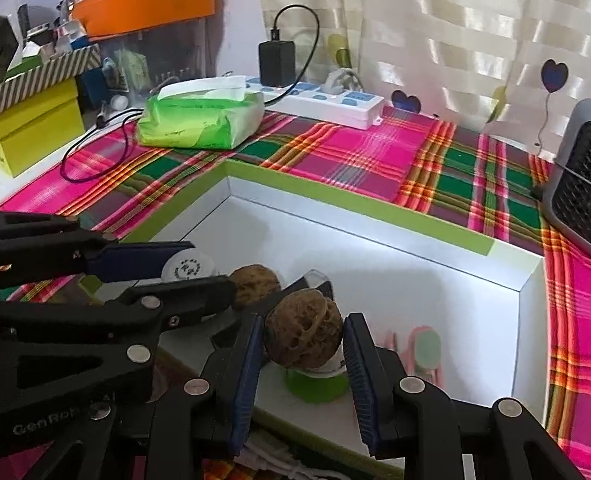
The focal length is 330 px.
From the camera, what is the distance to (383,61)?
0.404 m

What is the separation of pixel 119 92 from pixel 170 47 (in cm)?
12.2

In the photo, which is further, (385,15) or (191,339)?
(385,15)

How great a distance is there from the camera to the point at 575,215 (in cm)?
21.4

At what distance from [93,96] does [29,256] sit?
542 mm

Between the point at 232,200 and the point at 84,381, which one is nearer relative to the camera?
the point at 84,381

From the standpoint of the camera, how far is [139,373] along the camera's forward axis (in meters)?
0.078

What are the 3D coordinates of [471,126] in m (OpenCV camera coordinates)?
(0.248, -0.161, 0.400)

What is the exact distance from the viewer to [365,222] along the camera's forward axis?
0.720ft

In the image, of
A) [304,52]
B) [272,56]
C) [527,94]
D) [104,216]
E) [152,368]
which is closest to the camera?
[152,368]

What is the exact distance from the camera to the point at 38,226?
120mm

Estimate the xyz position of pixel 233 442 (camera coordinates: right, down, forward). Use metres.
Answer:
(-0.015, 0.048, 0.066)

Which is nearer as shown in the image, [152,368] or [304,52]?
[152,368]

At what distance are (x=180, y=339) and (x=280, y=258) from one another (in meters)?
0.083

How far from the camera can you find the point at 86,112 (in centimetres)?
48.4

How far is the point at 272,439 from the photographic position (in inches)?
4.94

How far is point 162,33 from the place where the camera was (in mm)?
434

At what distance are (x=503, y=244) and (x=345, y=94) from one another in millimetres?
313

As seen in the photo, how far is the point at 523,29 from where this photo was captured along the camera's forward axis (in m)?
0.265

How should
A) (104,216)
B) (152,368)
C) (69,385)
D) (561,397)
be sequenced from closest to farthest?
(69,385)
(152,368)
(561,397)
(104,216)

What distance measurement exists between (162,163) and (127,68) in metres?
0.272

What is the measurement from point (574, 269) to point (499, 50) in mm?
284

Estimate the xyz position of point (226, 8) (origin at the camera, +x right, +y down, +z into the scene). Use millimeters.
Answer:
(-127, -426, 489)
